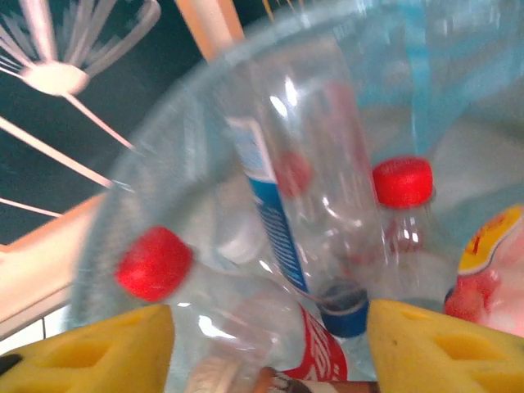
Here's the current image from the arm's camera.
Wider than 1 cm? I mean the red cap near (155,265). yes
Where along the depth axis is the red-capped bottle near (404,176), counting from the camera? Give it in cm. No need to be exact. around 16 cm
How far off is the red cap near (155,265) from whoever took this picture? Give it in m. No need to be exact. around 0.13 m
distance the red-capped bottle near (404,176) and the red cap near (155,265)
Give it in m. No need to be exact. around 0.13 m
